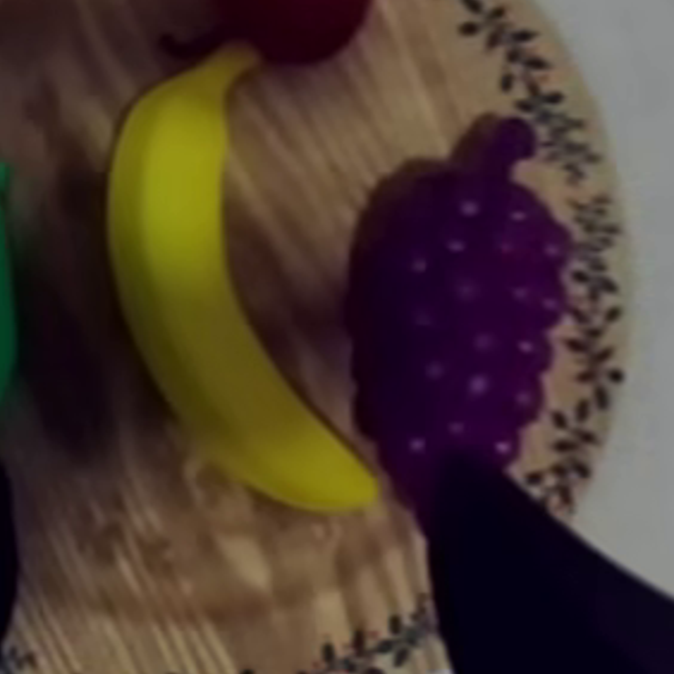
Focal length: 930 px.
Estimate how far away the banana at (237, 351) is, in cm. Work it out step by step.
Physical size ≈ 12.3 cm
Endpoints: (162, 81), (278, 498)
Size in pixels = √((278 − 162)² + (498 − 81)²) = 433 px
Distance from the camera = focal length × physical size ÷ size in pixels = 930 × 12.3 ÷ 433 = 26.4 cm
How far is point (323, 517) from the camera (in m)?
0.294
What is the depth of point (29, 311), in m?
0.269
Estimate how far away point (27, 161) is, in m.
0.267
